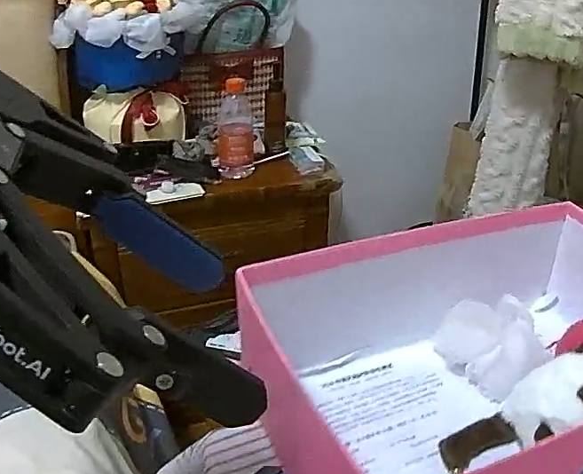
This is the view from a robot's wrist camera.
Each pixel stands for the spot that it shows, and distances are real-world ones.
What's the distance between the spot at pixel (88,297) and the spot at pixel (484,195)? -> 97.1 centimetres
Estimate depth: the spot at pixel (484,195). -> Roughly 105.5 centimetres from the viewpoint.
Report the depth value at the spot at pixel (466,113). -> Estimated at 161.1 centimetres.
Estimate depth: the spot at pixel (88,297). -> It's roughly 15.9 centimetres from the lens.
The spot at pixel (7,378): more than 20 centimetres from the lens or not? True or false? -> false
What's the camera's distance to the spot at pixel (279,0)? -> I'd estimate 126.0 centimetres.
